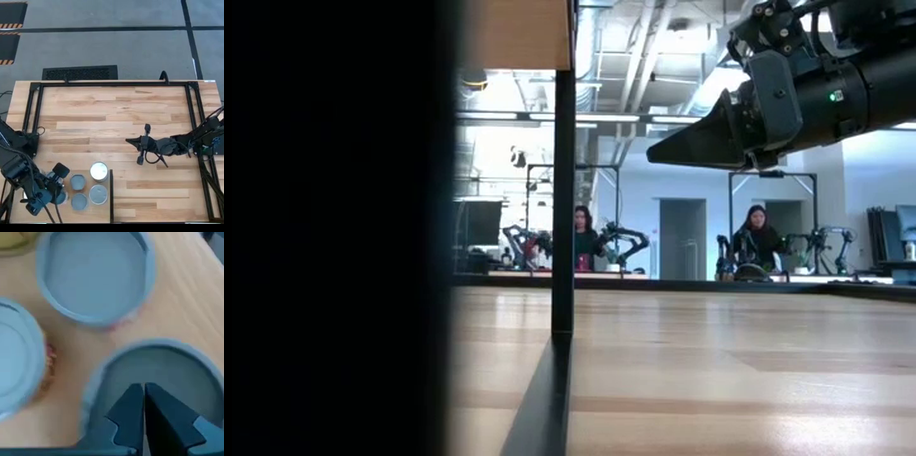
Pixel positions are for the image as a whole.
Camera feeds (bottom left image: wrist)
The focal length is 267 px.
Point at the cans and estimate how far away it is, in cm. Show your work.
Position in the image: (95, 268)
Edges: (36, 266), (154, 266)
Size in the image = 154 − 36 = 118 px
Real size ≈ 6.2 cm
Depth = focal length × real size / size in the image = 267 × 6.2 / 118 = 14.0 cm
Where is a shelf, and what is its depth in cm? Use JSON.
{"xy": [206, 313], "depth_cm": 16.7}
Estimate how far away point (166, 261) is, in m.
0.17
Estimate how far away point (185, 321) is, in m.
0.17
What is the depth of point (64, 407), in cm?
15.8
